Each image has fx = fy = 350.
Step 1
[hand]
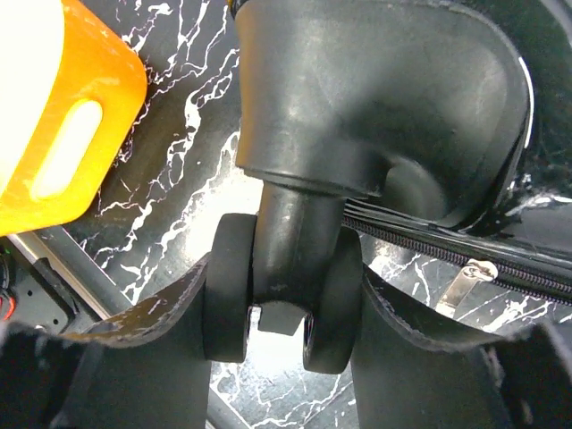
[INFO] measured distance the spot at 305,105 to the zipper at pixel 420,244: 11.1 centimetres
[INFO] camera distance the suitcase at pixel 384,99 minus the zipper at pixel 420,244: -9.1 centimetres
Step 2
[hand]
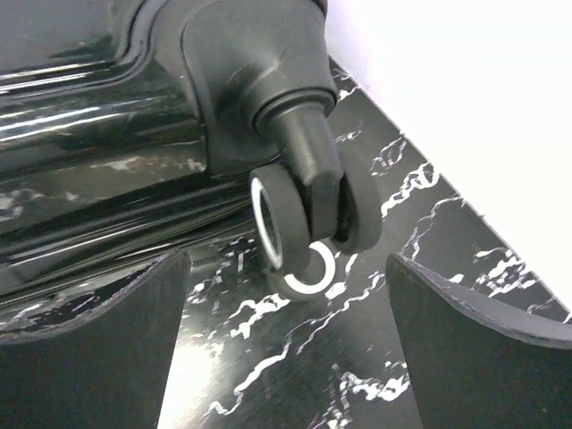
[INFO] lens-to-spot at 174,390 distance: 30.1 centimetres
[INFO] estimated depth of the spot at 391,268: 14.3 centimetres
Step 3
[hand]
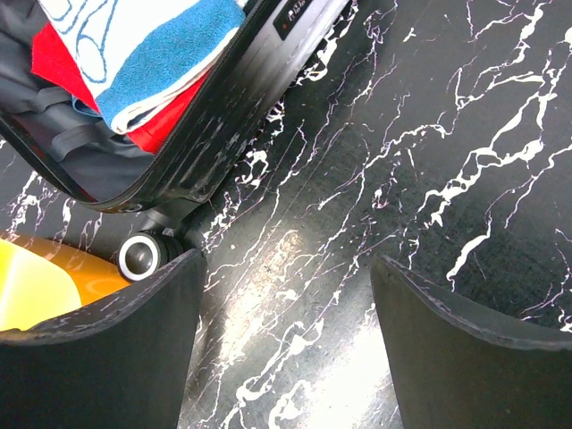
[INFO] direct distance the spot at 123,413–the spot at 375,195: 29.2 centimetres
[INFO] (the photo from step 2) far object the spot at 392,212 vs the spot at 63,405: the spot at 392,212
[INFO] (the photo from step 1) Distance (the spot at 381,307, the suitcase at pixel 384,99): 4.9 centimetres
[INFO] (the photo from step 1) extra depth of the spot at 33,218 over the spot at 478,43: 20.5 centimetres
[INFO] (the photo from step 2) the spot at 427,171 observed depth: 39.8 centimetres
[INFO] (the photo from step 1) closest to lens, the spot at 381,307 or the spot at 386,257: the spot at 381,307
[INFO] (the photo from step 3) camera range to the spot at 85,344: 6.2 centimetres
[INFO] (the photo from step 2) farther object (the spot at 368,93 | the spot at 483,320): the spot at 368,93
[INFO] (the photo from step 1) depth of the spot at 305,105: 8.0 centimetres
